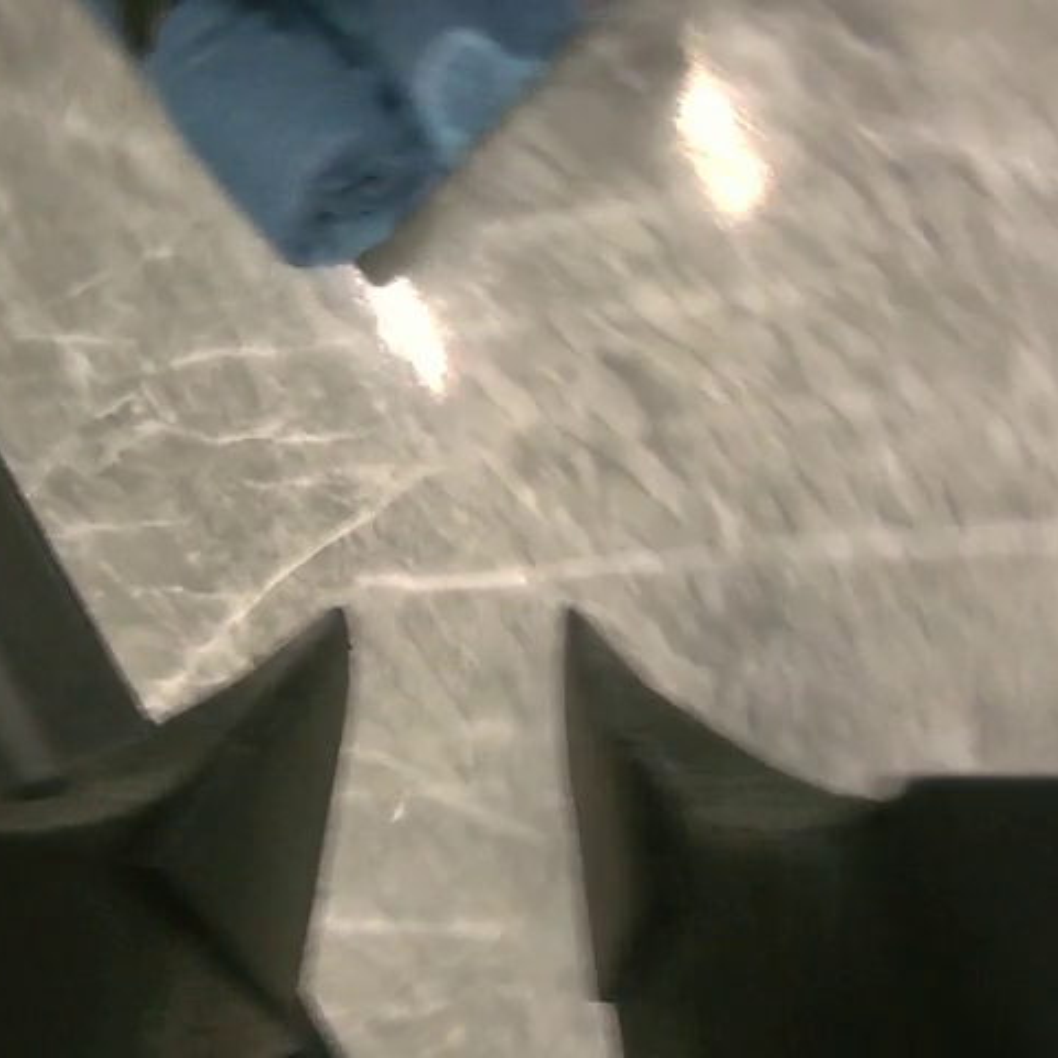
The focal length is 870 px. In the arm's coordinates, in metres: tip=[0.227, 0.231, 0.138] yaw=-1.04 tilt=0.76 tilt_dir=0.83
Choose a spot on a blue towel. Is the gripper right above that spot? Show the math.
Blue towel: pixel (300, 131)
Spot straight below the gripper: (577, 522)
Offset right in the picture ≈ -0.065 m
Offset up in the picture ≈ 0.108 m
Picture right, in the arm's axes = (cos(yaw), sin(yaw)) = (cos(-1.04), sin(-1.04)) = (0.506, -0.862)
Picture up, in the arm's axes = (-sin(yaw), cos(yaw)) = (0.862, 0.506)
Move = offset right * picture right + offset up * picture up = -0.065 * (0.506, -0.862) + 0.108 * (0.862, 0.506) = (0.060, 0.111) m
Goal = tip + move = (0.227, 0.231) + (0.060, 0.111) = (0.287, 0.342) m
Distance to move = sqrt(0.060^2 + 0.111^2) = 0.126 m
Lined up (within 0.02 m)? 0.126 >= 0.02, so no
